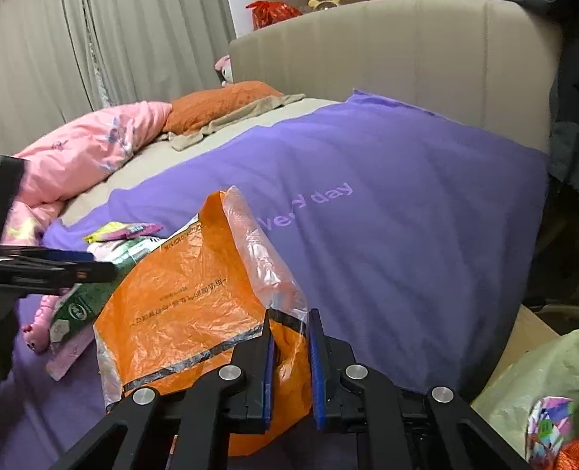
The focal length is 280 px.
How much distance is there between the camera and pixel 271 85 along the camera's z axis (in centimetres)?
109.1

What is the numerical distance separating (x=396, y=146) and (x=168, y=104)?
2.752ft

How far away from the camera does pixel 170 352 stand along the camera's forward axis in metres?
0.116

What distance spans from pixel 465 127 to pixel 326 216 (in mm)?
435

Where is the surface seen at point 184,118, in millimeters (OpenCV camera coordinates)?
(-328, -368, 785)

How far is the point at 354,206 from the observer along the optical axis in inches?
12.21

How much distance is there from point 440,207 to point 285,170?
0.780ft

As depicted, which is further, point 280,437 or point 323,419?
point 280,437

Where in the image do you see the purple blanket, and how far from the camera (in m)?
(403, 226), 0.265 m

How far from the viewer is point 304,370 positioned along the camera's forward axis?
9.2 centimetres

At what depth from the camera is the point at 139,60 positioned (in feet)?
4.989

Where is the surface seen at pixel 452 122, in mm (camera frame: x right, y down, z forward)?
(359, -253, 509)

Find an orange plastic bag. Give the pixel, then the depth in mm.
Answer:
(195, 302), 133 mm

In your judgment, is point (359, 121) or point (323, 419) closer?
point (323, 419)

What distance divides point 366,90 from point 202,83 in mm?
1652

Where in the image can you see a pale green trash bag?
[570,402]

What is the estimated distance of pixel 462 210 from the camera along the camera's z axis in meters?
0.261

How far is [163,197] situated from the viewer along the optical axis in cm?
44.3

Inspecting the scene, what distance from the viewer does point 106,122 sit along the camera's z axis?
0.675 meters

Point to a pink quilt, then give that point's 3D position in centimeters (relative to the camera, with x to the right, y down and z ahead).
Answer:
(77, 157), at (-56.1, -21.4, 56.5)

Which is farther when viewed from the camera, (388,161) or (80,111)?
(80,111)
